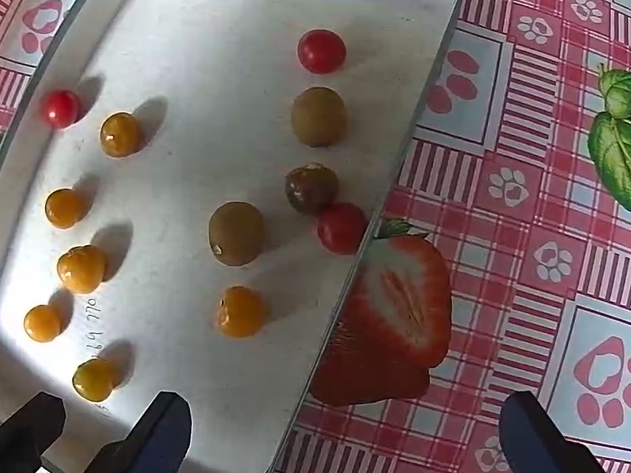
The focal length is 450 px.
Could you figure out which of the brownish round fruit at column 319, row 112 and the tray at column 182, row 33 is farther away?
tray
